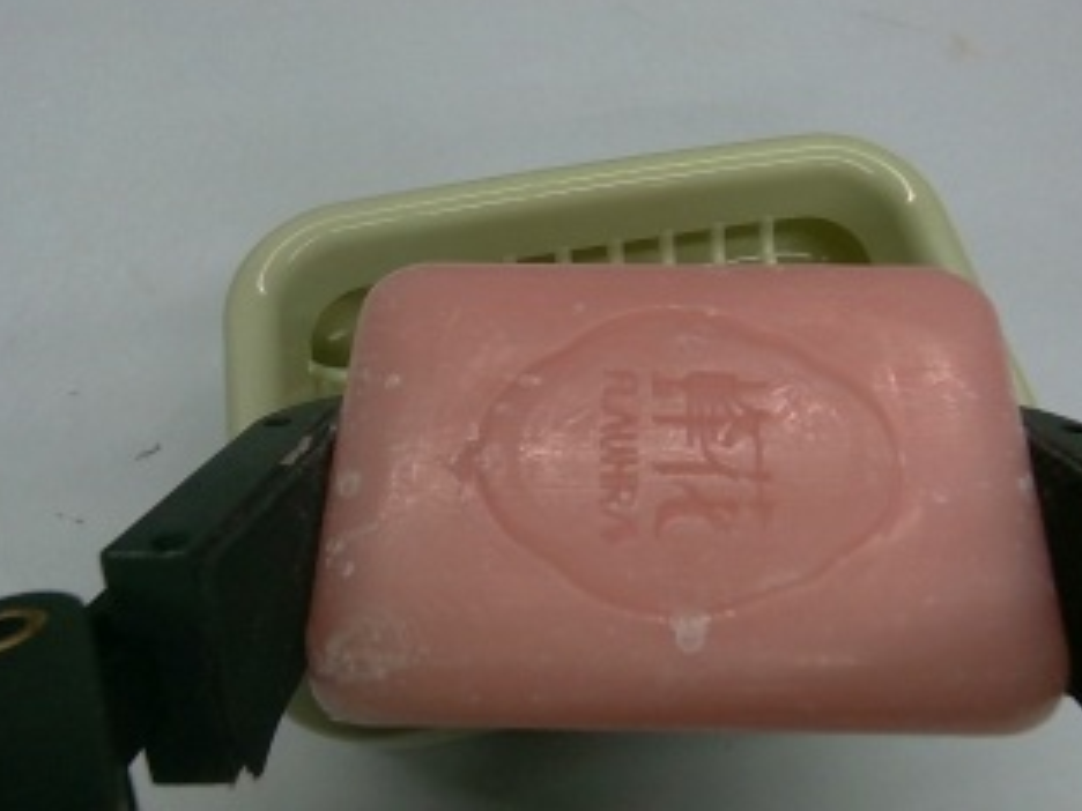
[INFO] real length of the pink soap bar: 69mm
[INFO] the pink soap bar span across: 45mm
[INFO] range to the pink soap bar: 69mm
